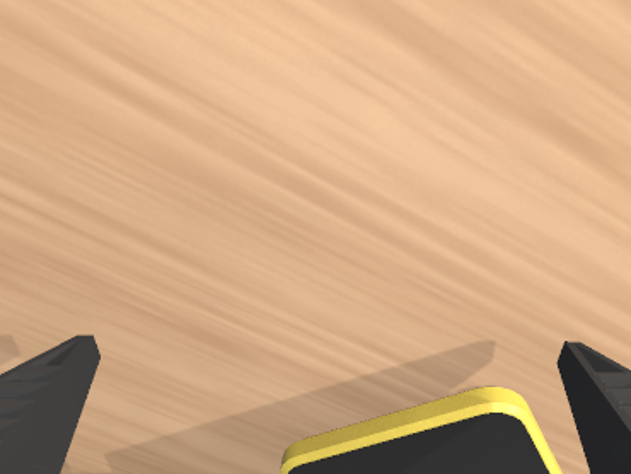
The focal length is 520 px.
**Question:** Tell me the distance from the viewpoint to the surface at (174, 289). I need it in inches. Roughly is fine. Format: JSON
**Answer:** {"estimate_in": 5}

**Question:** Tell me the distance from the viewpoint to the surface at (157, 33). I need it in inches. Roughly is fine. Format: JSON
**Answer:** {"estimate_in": 4}

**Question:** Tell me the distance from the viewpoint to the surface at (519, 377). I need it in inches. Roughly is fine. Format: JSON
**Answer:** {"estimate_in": 5}

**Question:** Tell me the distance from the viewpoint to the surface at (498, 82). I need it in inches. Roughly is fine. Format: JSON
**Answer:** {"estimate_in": 4}

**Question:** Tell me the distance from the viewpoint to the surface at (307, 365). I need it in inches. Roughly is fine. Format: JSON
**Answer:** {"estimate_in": 5}

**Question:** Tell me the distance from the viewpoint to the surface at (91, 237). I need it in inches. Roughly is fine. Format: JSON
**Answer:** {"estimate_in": 5}

